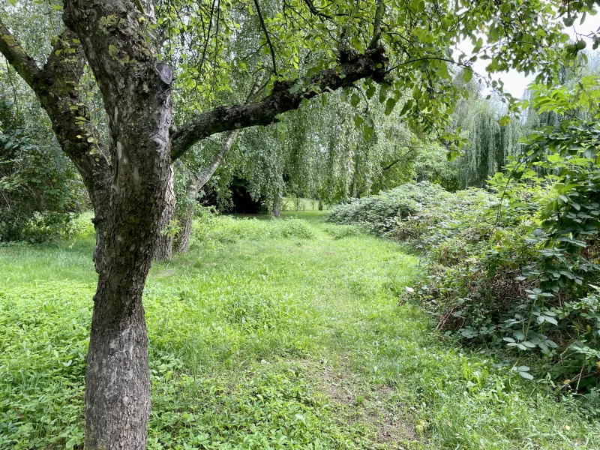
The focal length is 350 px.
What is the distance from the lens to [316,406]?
2740 millimetres

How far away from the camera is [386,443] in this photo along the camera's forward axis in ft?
7.89

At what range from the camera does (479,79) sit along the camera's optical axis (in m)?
1.89

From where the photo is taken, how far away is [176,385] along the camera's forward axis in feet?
9.13

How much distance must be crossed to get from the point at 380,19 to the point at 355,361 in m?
2.92

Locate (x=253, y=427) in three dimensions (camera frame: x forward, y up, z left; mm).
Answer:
(2379, -1372, 318)

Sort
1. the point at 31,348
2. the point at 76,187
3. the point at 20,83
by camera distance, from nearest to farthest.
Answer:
the point at 31,348 < the point at 20,83 < the point at 76,187

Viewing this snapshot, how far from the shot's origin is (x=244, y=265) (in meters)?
6.80

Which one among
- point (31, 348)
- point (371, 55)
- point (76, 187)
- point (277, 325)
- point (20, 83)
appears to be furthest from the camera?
point (76, 187)

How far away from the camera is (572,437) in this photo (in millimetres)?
2377

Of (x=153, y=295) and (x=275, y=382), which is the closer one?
(x=275, y=382)

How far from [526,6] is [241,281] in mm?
4703

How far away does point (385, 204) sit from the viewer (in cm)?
1277

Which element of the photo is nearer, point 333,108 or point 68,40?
point 68,40

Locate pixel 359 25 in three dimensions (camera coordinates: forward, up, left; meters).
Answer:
(2.53, 1.44, -0.43)

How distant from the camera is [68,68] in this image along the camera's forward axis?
86.9 inches

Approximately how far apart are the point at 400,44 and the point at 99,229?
2.26 meters

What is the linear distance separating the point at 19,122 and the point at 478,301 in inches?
366

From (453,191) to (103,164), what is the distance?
23.9 meters

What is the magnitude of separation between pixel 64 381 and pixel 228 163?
7.05 metres

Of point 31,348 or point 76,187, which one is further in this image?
point 76,187

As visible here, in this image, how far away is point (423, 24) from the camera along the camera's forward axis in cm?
245

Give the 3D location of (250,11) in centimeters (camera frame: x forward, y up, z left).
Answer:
(354, 215, 50)
